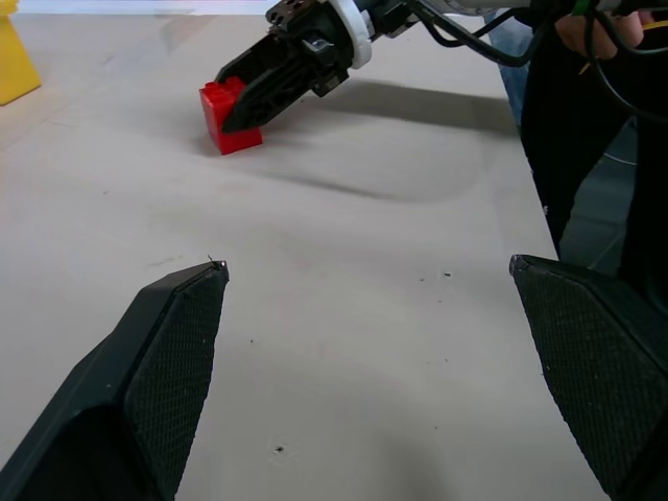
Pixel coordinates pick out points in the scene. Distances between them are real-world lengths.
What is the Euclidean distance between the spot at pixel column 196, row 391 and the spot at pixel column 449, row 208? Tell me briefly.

Estimated: 195 mm.

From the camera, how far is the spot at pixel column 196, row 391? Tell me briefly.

Roughly 80 mm.

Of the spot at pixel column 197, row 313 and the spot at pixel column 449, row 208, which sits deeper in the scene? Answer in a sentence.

The spot at pixel column 449, row 208 is the farther one.

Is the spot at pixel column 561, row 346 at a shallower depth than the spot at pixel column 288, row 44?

yes

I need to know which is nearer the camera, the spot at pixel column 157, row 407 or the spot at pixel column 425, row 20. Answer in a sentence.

The spot at pixel column 157, row 407 sits closer.

